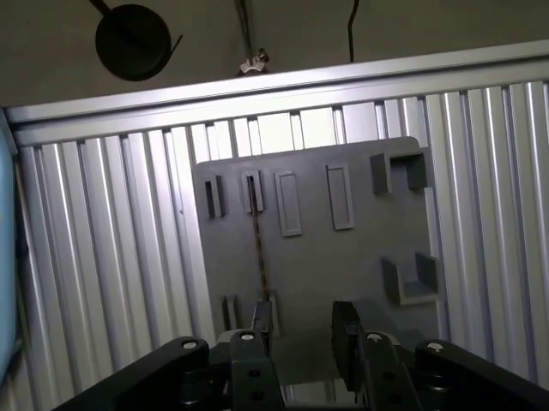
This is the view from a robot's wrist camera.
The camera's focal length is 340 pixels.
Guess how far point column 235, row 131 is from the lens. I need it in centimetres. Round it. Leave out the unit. 31
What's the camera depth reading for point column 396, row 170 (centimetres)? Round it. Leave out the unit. 31
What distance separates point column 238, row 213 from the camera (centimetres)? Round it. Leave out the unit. 31
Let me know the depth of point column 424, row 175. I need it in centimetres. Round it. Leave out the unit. 28
